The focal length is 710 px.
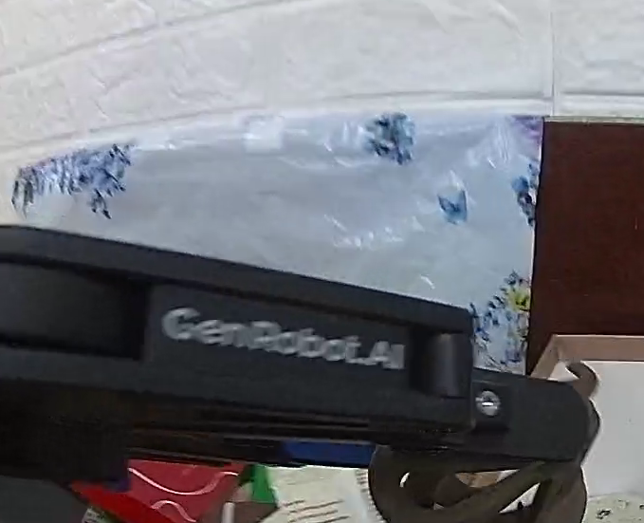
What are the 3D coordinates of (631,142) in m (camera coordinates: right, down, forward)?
(0.159, -0.067, 0.346)

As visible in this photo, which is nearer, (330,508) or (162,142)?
(330,508)

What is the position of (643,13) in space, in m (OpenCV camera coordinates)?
(0.173, -0.148, 0.357)

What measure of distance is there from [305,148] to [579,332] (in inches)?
7.99

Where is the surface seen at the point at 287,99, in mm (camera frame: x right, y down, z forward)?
(-26, -112, 481)

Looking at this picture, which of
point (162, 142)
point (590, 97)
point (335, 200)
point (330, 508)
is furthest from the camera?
point (162, 142)

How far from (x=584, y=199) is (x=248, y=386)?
0.323m

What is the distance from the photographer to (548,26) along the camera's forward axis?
38.6 centimetres

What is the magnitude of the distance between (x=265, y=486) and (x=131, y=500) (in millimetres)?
77

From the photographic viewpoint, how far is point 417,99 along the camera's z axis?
435 mm

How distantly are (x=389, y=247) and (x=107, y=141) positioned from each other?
0.281m

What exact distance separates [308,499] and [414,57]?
0.273m

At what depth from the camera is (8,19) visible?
61.5 cm

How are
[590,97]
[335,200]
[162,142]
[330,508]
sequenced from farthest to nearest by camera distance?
[162,142]
[335,200]
[590,97]
[330,508]

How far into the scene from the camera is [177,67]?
523 mm

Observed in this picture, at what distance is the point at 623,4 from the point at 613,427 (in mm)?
243

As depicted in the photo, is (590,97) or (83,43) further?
(83,43)

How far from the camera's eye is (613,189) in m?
0.355

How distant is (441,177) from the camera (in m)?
0.404

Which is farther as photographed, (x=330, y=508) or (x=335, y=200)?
(x=335, y=200)

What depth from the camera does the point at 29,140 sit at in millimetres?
626

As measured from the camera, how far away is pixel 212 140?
1.611 feet

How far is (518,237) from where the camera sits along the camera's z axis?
0.385 meters
